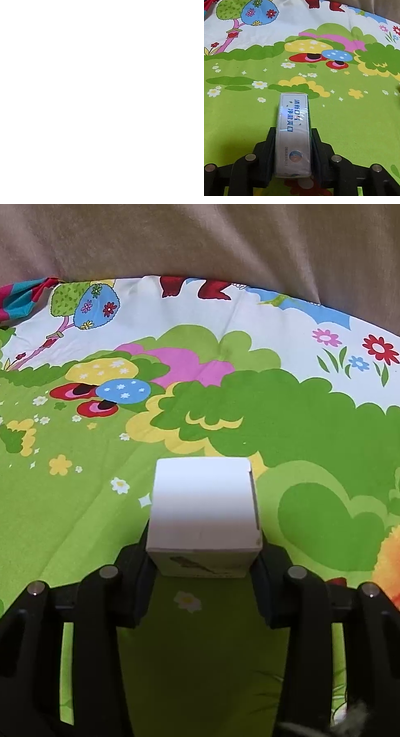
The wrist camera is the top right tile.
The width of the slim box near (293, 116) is 25 mm.
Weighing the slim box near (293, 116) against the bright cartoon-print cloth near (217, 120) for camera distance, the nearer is the slim box.
